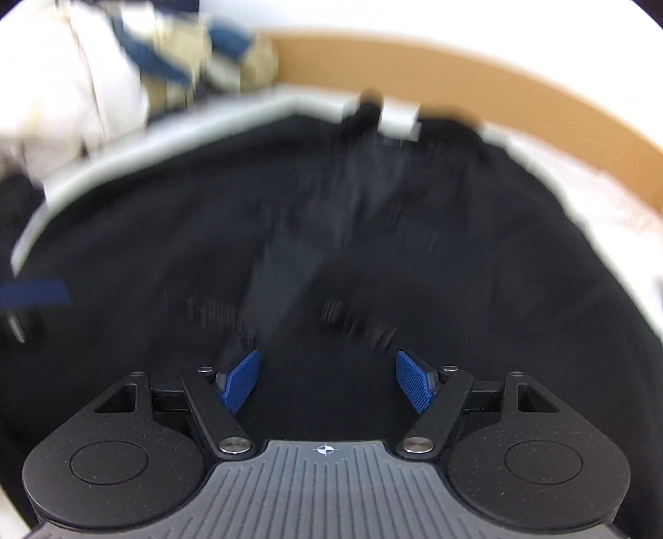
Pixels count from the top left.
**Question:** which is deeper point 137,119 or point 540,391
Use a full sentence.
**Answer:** Of the pair point 137,119 and point 540,391, the one farther out is point 137,119.

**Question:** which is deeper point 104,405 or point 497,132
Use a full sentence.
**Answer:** Of the pair point 104,405 and point 497,132, the one farther out is point 497,132.

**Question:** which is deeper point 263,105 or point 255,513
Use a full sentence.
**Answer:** Of the pair point 263,105 and point 255,513, the one farther out is point 263,105.

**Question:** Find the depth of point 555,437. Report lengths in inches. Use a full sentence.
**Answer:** The camera sees point 555,437 at a depth of 2.0in.

